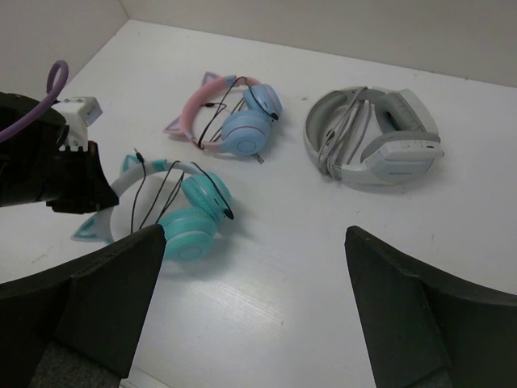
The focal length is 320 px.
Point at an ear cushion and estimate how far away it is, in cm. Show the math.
Location: (189, 226)
Edge pixels: (185, 209), (192, 259)
Apparent size = √((192 - 185)² + (259 - 209)²) = 50 px
Real size ≈ 7.7 cm
Depth = focal length · real size / apparent size = 320 · 7.7 / 50 = 49.3 cm
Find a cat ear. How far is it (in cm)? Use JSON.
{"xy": [132, 161], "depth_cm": 52.7}
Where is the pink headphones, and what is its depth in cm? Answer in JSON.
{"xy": [246, 128], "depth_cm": 53.5}
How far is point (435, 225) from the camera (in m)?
0.487
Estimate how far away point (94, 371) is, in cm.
9.0
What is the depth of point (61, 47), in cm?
73.5
